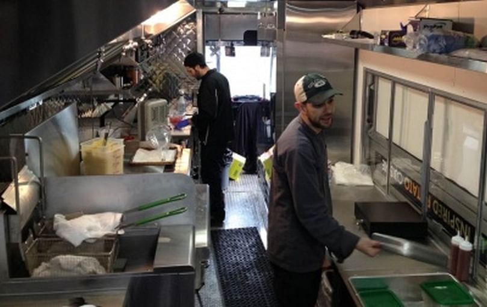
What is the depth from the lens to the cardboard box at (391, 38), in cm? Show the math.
Opposite edges: (379, 42), (405, 43)
True size parallel to the image plane ≈ 12.1 cm
Size in pixels = √((405 − 379)² + (43 − 42)²) = 26 px
Focal length ≈ 530 px
Depth = focal length × true size ÷ size in pixels = 530 × 12.1 ÷ 26 = 246.7 cm
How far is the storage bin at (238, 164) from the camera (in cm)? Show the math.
Opposite edges: (239, 154), (232, 180)
True size parallel to the image plane ≈ 30.4 cm
Size in pixels = √((239 − 232)² + (180 − 154)²) = 27 px
Depth = focal length × true size ÷ size in pixels = 530 × 30.4 ÷ 27 = 596.7 cm
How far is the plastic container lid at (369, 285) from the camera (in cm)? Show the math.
Opposite edges: (353, 285), (386, 282)
True size parallel to the image plane ≈ 13.5 cm
Size in pixels = √((386 − 353)² + (285 − 282)²) = 33 px
Depth = focal length × true size ÷ size in pixels = 530 × 13.5 ÷ 33 = 216.8 cm
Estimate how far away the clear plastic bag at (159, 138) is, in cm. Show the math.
Opposite edges: (145, 137), (170, 137)
True size parallel to the image plane ≈ 19.0 cm
Size in pixels = 170 − 145 = 25 px
Depth = focal length × true size ÷ size in pixels = 530 × 19.0 ÷ 25 = 402.8 cm
